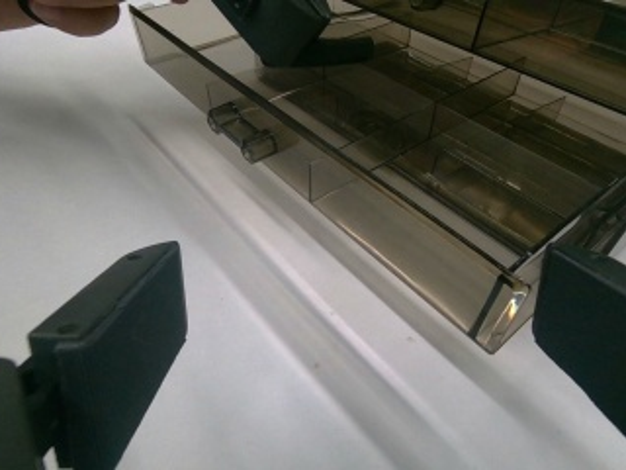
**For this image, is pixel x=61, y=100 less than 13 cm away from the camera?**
Nope.

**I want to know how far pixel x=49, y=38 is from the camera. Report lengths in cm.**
32.8 cm.

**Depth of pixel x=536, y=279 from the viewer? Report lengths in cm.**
10.2 cm.

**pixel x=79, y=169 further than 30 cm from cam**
Nope.

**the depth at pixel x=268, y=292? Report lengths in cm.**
16.2 cm.

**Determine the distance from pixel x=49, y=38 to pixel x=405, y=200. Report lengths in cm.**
34.3 cm.

